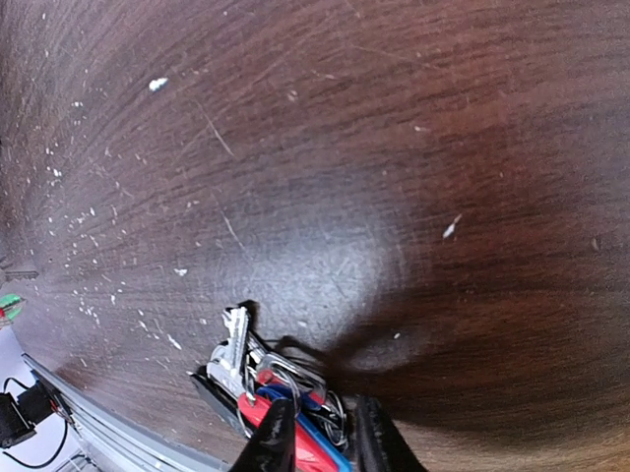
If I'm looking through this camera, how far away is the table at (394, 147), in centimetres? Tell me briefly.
It's about 6.8 centimetres away.
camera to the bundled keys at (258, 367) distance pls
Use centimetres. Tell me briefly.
Approximately 10.4 centimetres.
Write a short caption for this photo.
Gripper reaching for keys on scratched dark wood
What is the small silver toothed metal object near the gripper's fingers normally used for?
It is used to open and close a lock.
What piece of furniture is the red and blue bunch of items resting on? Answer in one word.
Table
